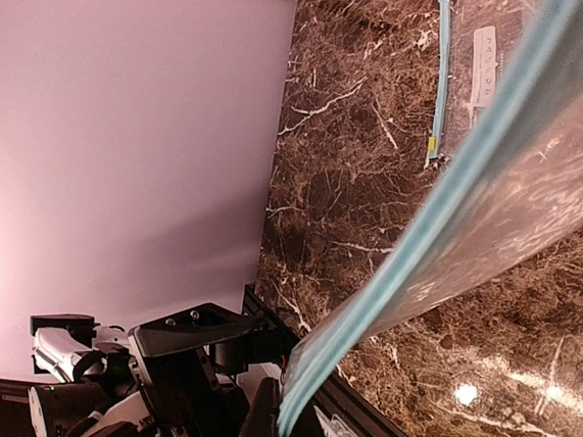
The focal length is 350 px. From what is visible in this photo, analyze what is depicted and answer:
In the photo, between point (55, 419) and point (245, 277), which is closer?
point (55, 419)

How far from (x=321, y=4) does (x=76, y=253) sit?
0.702 metres

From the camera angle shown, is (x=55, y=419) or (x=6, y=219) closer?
(x=55, y=419)

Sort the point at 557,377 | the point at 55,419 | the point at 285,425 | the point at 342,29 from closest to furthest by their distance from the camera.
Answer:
the point at 285,425
the point at 55,419
the point at 557,377
the point at 342,29

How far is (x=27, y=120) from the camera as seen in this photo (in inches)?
21.09

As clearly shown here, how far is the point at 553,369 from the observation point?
21.1 cm

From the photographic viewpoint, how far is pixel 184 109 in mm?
679

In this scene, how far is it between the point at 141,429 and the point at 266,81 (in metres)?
0.719

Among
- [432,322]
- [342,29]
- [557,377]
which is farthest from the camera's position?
[342,29]

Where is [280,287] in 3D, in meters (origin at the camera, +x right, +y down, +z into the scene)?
(-0.021, 0.130, 0.652)

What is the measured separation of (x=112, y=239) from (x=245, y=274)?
0.310m

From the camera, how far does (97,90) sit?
592 mm

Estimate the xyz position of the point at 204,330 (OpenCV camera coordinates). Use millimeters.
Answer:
(-48, 62, 184)

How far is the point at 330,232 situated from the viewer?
20.67 inches

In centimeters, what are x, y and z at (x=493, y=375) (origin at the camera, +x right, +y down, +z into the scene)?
(18.5, 14.3, 26.1)

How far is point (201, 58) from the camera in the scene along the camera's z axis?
2.217ft

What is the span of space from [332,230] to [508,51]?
34.3 centimetres

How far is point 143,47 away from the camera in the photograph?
24.32 inches

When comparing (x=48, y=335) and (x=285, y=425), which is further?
(x=48, y=335)

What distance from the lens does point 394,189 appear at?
409 millimetres

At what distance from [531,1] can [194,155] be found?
0.643 meters

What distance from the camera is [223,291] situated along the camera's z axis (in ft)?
2.573

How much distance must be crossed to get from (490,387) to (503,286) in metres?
0.095
